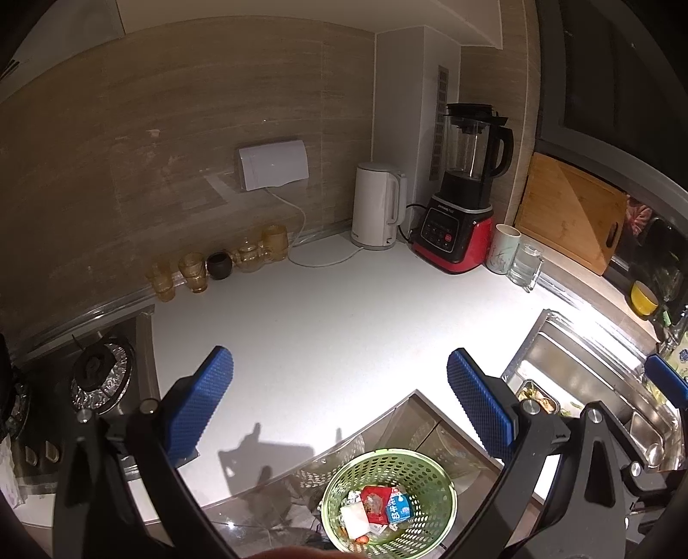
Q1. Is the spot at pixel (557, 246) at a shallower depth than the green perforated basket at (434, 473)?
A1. no

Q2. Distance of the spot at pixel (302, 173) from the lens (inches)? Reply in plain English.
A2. About 27.2 in from the camera.

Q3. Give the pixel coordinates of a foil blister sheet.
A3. This photo doesn't show any foil blister sheet.

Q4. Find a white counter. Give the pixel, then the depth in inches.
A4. (327, 340), 20.5 in

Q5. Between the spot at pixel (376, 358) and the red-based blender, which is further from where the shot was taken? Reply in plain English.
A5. Farther: the red-based blender

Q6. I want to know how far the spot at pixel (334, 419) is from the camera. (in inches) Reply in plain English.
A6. About 15.0 in from the camera.

